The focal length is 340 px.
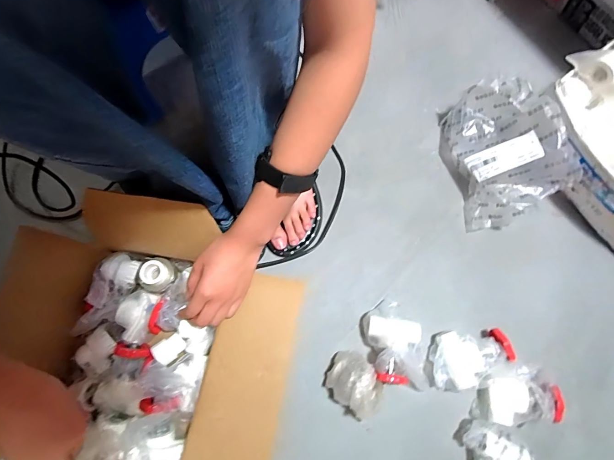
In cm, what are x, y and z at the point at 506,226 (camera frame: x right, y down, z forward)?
(31.6, -0.5, 53.2)

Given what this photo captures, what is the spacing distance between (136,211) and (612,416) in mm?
687

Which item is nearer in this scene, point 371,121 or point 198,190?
point 198,190

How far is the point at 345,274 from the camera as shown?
51.7 cm

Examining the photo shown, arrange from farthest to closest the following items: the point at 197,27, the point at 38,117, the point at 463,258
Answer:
1. the point at 463,258
2. the point at 38,117
3. the point at 197,27

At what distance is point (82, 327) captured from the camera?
464mm

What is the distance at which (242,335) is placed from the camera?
44.2cm

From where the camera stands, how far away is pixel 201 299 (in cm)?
41.1

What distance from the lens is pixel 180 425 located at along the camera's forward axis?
17.66 inches

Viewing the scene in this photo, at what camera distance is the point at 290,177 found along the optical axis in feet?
1.138

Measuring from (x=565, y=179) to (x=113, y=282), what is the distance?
636mm

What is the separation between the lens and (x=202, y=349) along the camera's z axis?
460 mm

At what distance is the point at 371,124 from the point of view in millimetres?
589

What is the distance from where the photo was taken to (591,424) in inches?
17.81

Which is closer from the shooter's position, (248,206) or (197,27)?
(197,27)

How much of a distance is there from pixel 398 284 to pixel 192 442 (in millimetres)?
341

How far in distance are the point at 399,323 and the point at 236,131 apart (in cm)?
34.0

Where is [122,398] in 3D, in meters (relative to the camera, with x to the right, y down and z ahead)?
(-0.238, 0.218, 0.437)

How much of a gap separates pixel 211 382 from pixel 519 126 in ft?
1.760

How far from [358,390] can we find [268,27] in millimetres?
400

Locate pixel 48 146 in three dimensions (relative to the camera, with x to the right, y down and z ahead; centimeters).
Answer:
(-19.0, -6.1, 25.2)

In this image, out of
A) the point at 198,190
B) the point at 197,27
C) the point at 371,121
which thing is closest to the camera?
the point at 197,27

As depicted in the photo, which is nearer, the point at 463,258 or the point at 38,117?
the point at 38,117
